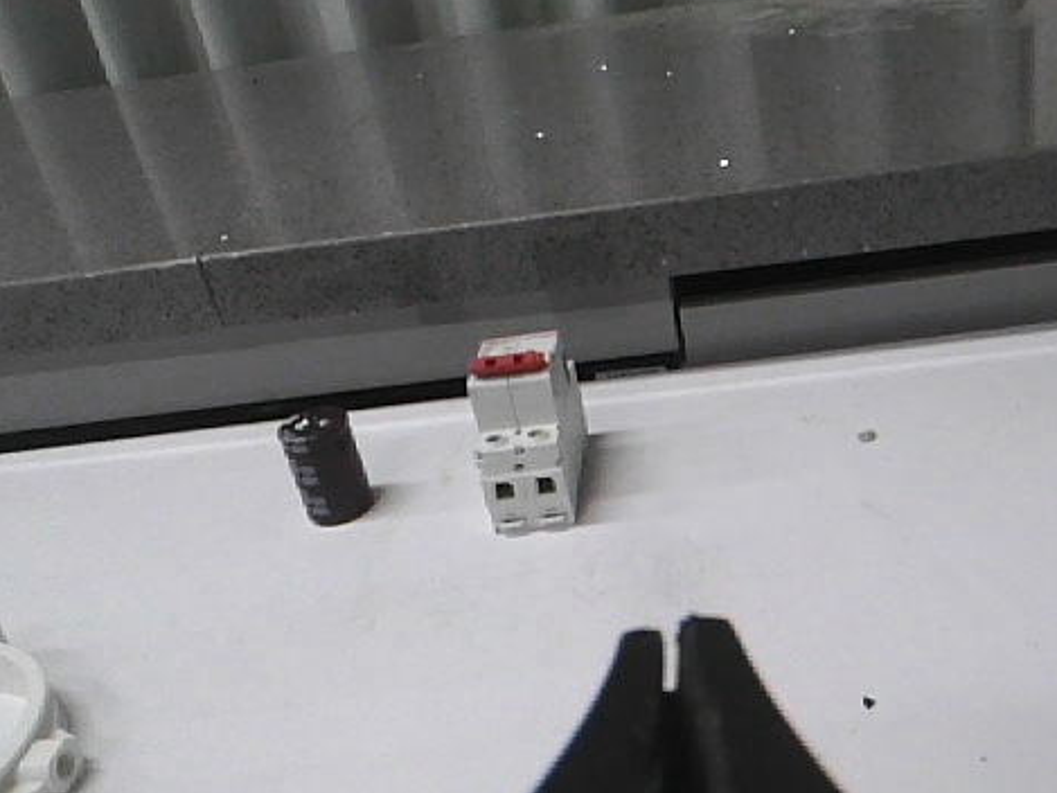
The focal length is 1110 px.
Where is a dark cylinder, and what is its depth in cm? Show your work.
Pixel: (316, 442)
Endpoints: (307, 410), (345, 521)
Size in pixels = sqrt((345 - 307)^2 + (521 - 410)^2) = 117 px
Actual size ≈ 5.3 cm
Depth = focal length * actual size / size in pixels = 1110 * 5.3 / 117 = 50.3 cm
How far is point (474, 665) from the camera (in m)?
0.41
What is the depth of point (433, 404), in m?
0.60
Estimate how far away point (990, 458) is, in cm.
47.4
